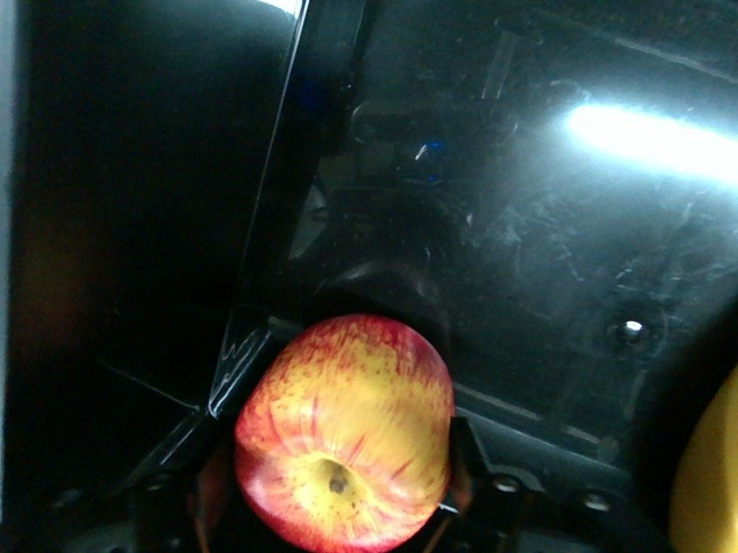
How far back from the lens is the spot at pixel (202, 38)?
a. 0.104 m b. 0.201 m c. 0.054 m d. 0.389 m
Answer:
a.
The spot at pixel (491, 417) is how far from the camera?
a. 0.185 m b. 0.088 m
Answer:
a.
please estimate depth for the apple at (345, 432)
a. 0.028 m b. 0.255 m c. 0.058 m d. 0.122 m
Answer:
d.
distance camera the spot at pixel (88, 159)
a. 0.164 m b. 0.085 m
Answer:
b.
